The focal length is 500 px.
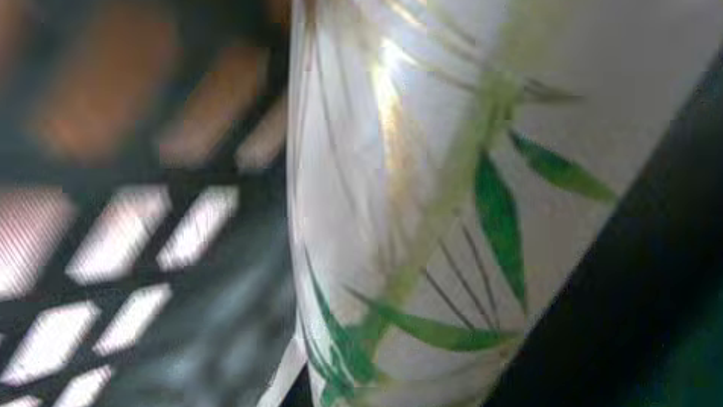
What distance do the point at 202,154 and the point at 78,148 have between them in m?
0.03

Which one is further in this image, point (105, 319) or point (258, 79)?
point (105, 319)

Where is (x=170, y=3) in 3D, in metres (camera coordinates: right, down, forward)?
(-0.028, -0.030, 0.074)

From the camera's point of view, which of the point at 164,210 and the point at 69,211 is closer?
the point at 69,211

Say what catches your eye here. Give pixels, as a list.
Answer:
- white packet [501,123]

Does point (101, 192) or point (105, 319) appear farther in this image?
point (105, 319)

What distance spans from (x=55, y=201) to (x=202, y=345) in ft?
0.30

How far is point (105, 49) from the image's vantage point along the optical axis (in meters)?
0.07

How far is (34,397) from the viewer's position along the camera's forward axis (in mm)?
134

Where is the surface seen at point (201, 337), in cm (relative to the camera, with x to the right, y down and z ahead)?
(-5.3, 4.4, 16.4)

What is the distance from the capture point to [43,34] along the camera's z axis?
64mm

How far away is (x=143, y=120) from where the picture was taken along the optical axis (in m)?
0.09

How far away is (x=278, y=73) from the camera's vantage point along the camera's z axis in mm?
104

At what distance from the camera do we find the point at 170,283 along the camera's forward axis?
0.14 m

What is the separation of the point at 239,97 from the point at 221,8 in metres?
0.02

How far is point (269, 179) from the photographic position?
13.5 centimetres

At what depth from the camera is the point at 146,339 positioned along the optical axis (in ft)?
0.51
